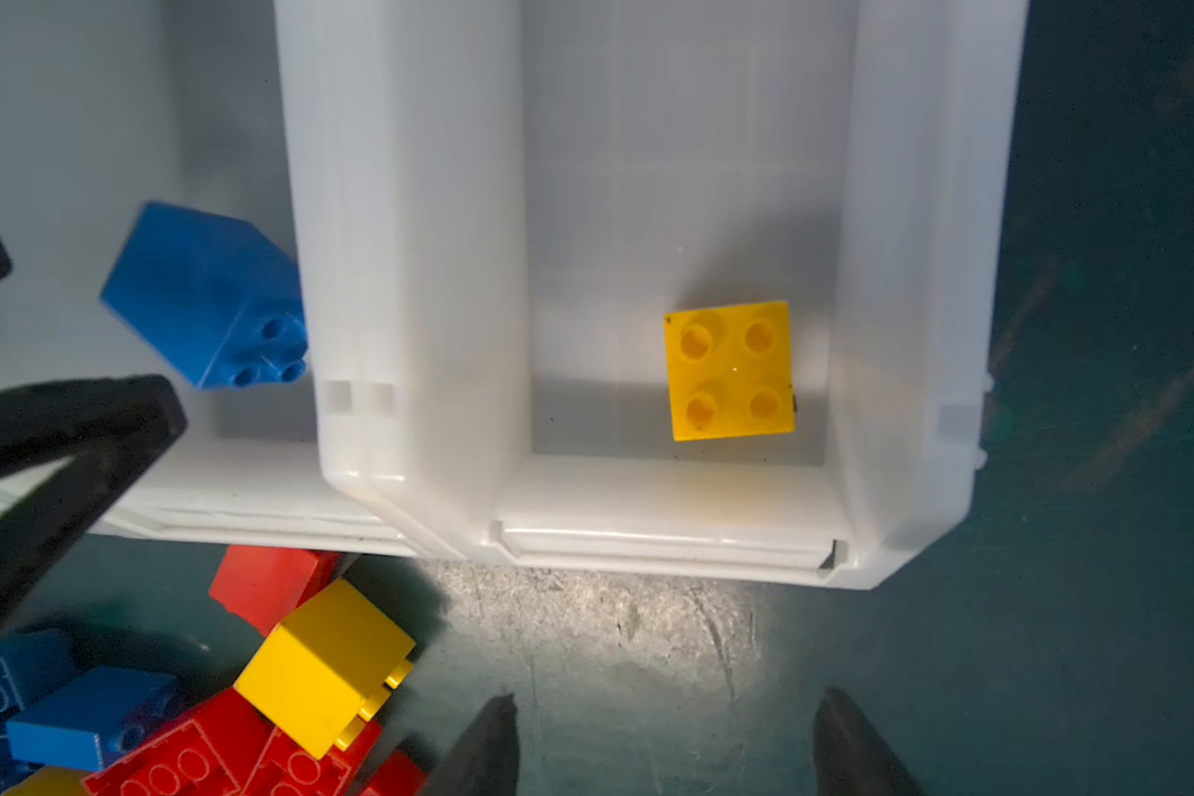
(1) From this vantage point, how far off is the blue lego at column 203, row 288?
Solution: About 15.0 cm.
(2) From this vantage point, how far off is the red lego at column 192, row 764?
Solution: About 21.1 cm.
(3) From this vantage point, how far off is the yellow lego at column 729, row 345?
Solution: About 13.9 cm.
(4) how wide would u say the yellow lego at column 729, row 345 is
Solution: About 3.1 cm.
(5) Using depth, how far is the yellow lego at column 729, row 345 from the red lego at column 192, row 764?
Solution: About 25.6 cm.
